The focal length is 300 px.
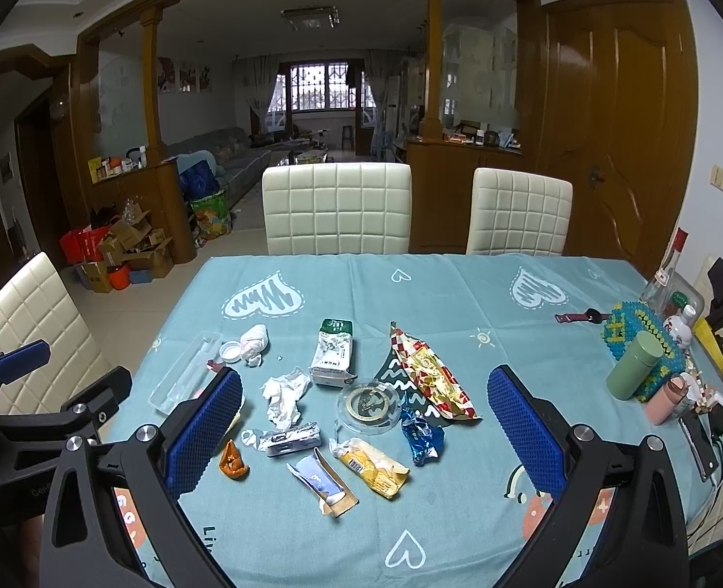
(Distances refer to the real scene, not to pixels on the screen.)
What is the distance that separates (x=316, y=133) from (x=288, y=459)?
233.18 inches

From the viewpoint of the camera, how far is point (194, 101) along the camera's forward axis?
125.32 inches

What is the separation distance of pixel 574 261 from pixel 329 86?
5.657 m

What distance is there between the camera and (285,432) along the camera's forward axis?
324 mm

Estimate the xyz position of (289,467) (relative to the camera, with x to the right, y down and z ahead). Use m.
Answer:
(-0.082, 0.197, 0.292)

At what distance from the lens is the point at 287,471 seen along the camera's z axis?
0.308 meters

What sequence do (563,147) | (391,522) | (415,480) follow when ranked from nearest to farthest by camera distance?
(391,522)
(415,480)
(563,147)

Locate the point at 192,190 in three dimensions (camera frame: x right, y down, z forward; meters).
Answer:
(-1.577, -0.951, 2.344)

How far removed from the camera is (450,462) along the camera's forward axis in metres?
0.316

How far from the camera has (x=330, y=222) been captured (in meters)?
0.781

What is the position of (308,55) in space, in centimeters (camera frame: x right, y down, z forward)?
(-102.2, -448.5, 426.6)

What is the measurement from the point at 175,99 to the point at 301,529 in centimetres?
439.4

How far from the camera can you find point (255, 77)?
4335 mm

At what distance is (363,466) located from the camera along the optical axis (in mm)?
302

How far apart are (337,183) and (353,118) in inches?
209.77

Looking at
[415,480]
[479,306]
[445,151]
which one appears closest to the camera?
[415,480]

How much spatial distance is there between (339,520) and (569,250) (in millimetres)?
1900

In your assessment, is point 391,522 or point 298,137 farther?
point 298,137

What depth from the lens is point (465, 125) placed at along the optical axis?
2.033m

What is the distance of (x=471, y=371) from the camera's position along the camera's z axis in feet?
1.435

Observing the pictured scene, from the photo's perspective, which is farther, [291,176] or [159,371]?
[291,176]

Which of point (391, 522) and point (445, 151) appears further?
point (445, 151)

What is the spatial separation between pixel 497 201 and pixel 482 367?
56.3 cm
